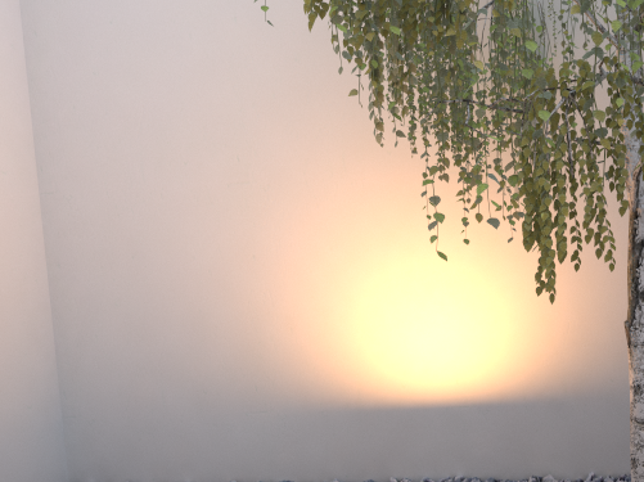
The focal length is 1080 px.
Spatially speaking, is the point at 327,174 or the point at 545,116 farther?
the point at 327,174

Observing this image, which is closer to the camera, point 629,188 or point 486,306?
point 629,188

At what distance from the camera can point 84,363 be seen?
4.59 metres

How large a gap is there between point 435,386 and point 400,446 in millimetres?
274

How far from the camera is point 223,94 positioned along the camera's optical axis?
428 cm

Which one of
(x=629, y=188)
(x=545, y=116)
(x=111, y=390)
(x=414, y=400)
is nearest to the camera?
(x=545, y=116)

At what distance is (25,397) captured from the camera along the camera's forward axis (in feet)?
14.6

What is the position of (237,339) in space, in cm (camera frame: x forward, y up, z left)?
(434, -38, 30)

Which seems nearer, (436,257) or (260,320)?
(436,257)

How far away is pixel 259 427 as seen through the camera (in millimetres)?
4341

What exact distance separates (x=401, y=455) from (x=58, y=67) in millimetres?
1967

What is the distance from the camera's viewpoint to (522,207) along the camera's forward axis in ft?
12.7

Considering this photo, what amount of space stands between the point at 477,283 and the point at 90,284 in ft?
5.00

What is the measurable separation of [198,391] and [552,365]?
139 centimetres

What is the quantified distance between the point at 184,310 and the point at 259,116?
2.62 feet

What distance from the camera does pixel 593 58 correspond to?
3747 mm

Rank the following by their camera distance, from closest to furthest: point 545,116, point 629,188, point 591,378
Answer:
point 545,116
point 629,188
point 591,378

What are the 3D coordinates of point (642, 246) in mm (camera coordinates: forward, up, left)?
(3201, -11, -960)

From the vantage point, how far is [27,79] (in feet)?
15.0

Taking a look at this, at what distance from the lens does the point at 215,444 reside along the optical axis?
4.41 metres

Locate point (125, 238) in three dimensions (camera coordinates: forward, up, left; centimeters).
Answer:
(447, 0, 72)

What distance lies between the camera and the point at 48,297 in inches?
181

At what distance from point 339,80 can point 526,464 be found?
1585mm
